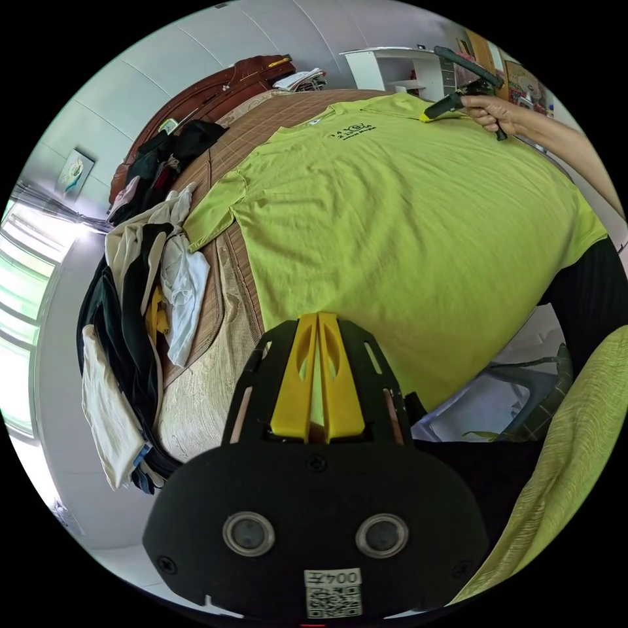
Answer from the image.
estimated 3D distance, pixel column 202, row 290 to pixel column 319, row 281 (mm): 218
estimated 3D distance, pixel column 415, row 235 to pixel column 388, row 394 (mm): 162
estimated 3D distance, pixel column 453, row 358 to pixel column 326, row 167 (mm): 342
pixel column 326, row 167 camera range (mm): 258
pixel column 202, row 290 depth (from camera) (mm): 280
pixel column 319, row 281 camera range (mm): 189
